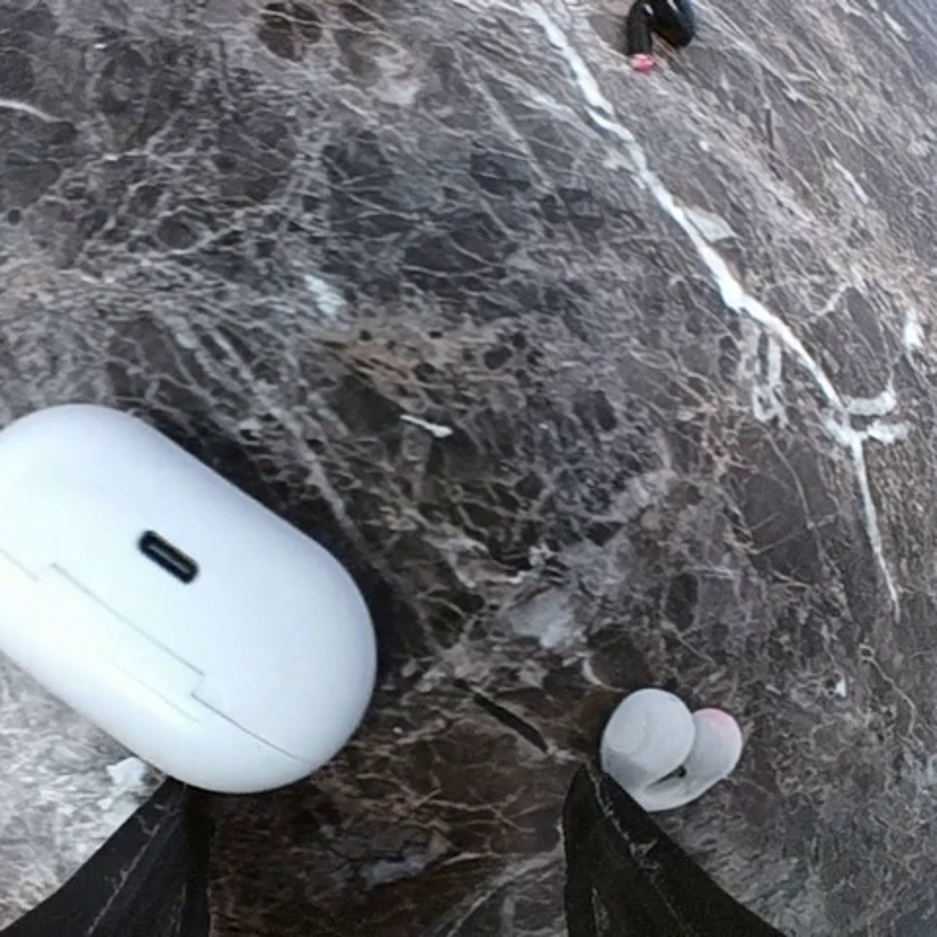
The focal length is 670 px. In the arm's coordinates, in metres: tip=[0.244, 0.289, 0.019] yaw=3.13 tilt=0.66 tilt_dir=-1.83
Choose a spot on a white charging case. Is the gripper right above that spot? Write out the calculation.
White charging case: at (162, 604)
Going straight down, the gripper lands at: (377, 793)
Gap right in the picture ≈ -0.031 m
Gap up in the picture ≈ 0.032 m
Picture right, in the arm's axes = (cos(yaw), sin(yaw)) = (cos(3.13), sin(3.13)) = (-1.000, 0.012)
Picture up, in the arm's axes = (-sin(yaw), cos(yaw)) = (-0.012, -1.000)
Move = gap right · picture right + gap up · picture up = -0.031 · (-1.000, 0.012) + 0.032 · (-0.012, -1.000) = (0.031, -0.032) m
Goal = tip + move = (0.244, 0.289) + (0.031, -0.032) = (0.275, 0.257) m
Length of the move = √(0.031² + (-0.032)²) = 0.045 m
Lined up (within 0.02 m)? 0.045 ≥ 0.02, so no
